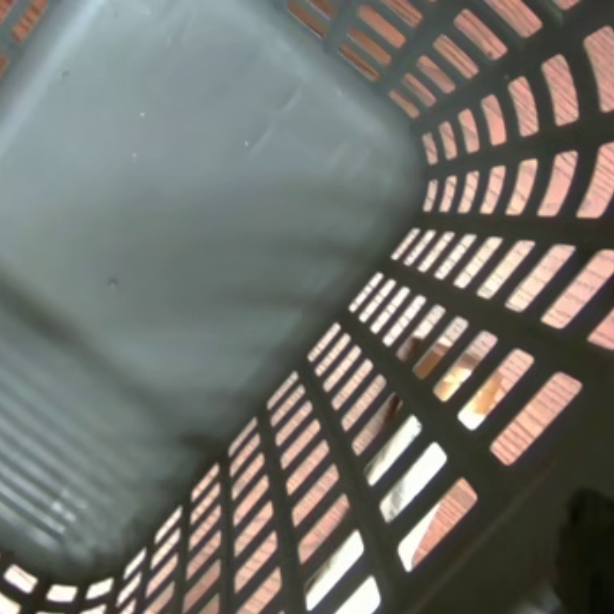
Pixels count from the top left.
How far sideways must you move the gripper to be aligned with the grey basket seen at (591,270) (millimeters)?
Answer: Right by 100 millimeters
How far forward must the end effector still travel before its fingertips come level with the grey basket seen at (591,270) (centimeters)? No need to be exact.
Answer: About 8 centimeters
